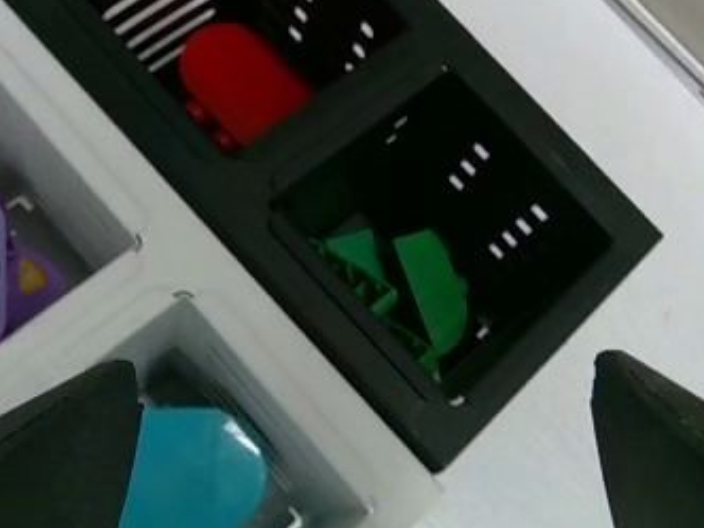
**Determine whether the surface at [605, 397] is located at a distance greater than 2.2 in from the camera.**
Yep.

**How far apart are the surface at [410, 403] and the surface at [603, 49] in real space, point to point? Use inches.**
Just about 11.5 in.

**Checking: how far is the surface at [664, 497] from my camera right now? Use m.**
It's roughly 0.107 m from the lens.

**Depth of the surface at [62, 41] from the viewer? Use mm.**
237 mm or so.

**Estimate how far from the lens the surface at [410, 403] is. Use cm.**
Looks like 22.5 cm.

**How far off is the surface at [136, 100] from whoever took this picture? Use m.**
Approximately 0.236 m.

